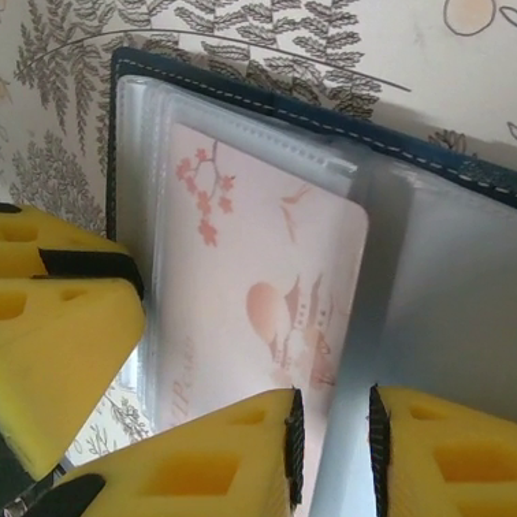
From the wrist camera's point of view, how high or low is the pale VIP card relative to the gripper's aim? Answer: 21mm up
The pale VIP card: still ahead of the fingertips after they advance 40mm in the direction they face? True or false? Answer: false
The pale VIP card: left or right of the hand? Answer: left
